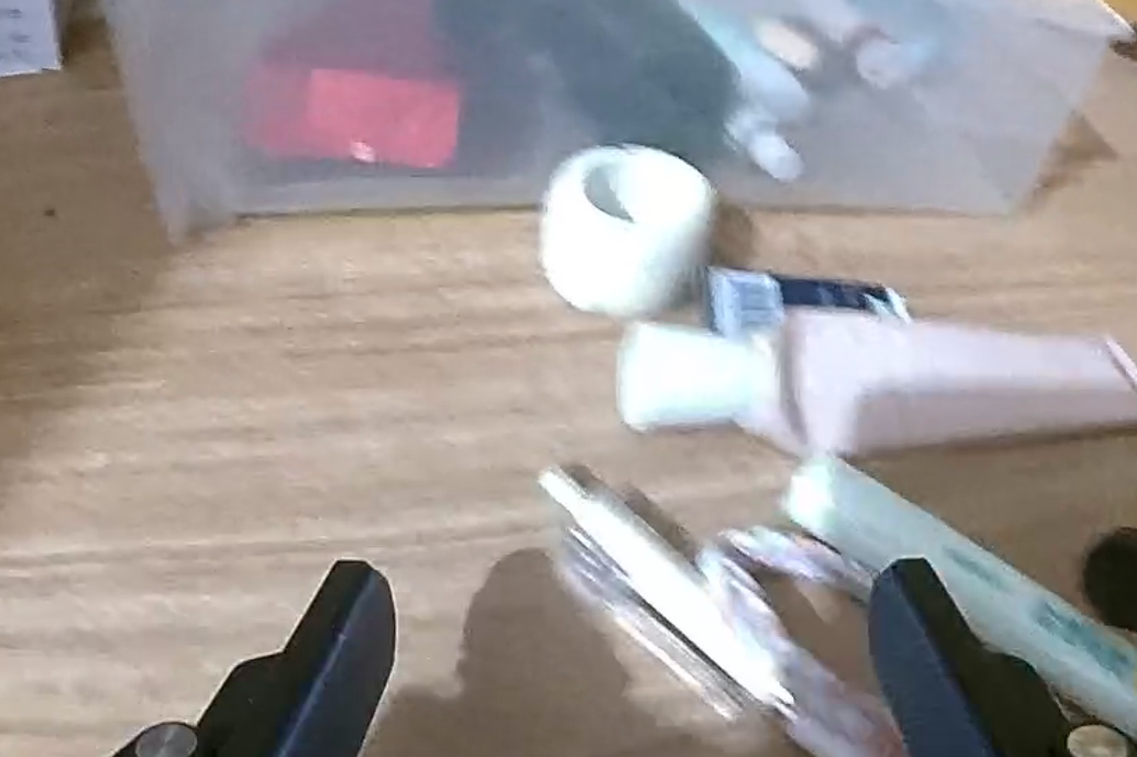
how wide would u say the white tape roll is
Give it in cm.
That'd be about 3.8cm.
